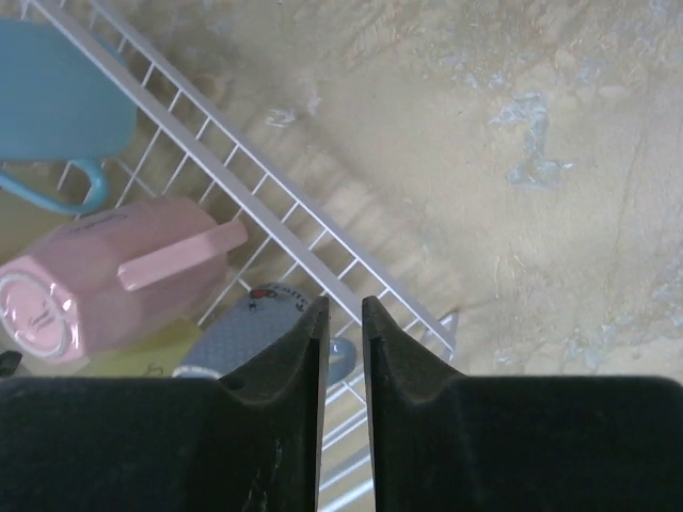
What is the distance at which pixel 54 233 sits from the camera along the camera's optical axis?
23.0 centimetres

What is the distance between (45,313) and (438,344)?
0.245 metres

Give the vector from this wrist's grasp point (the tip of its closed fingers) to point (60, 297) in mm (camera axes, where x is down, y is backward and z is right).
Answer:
(2, -55, -141)

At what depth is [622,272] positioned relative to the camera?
25.7cm

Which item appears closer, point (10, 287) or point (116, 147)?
point (10, 287)

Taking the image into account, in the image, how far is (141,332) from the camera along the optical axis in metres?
0.250

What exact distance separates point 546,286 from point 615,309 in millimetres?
44

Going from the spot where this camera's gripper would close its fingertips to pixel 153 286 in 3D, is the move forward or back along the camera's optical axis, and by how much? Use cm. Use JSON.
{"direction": "forward", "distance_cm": 8.9}

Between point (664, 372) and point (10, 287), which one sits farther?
point (664, 372)

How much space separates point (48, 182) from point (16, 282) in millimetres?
208

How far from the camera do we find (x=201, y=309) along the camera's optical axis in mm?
373

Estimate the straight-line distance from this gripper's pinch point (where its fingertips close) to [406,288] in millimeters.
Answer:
161

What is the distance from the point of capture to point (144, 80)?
316 mm

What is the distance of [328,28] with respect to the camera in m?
0.271

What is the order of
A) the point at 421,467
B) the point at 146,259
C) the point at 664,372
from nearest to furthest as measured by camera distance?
1. the point at 421,467
2. the point at 146,259
3. the point at 664,372

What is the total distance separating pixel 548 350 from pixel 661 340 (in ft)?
0.218

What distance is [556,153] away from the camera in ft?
0.819

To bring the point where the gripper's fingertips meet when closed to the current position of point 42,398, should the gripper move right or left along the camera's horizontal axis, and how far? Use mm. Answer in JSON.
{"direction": "left", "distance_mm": 23}

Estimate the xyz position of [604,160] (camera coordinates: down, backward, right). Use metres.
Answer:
(-0.059, -0.242, 0.150)

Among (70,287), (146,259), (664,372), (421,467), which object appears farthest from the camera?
(664,372)

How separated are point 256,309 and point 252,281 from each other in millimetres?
90

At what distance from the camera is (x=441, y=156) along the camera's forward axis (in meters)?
0.272

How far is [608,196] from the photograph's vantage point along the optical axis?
0.812 ft

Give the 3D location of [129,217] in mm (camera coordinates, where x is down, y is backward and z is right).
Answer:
(-28, -259, -136)

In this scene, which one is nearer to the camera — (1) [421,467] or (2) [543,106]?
(1) [421,467]

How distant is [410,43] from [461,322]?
0.190 m

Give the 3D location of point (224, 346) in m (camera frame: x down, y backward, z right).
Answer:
(0.047, -0.235, -0.069)
